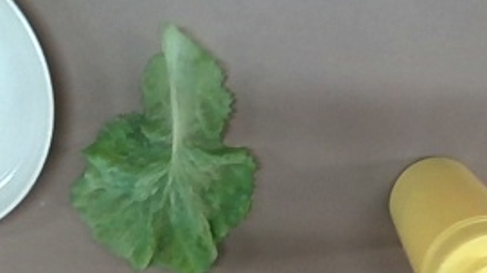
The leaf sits 473 mm from the camera.
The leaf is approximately 112 mm in width.
